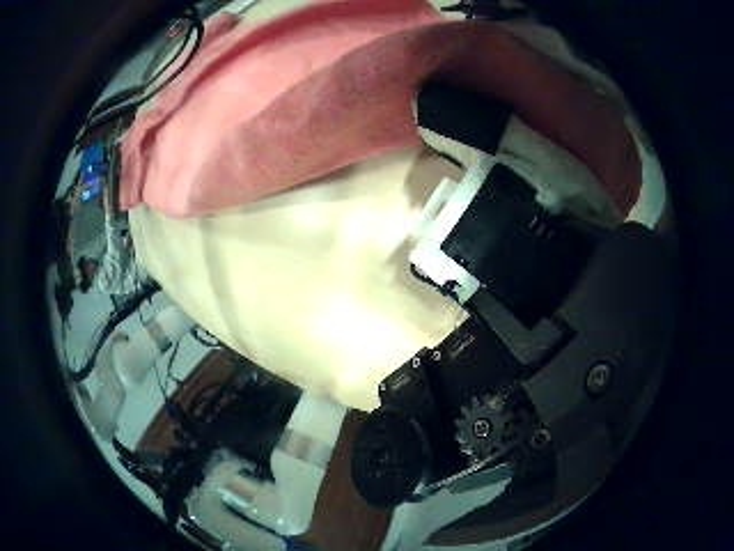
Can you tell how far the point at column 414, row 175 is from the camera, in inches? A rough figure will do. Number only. 4
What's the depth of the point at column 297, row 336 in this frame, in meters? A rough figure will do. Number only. 0.20
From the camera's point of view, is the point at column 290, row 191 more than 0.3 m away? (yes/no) no
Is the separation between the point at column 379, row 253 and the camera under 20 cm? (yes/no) yes
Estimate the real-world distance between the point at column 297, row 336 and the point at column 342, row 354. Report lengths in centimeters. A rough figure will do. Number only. 6
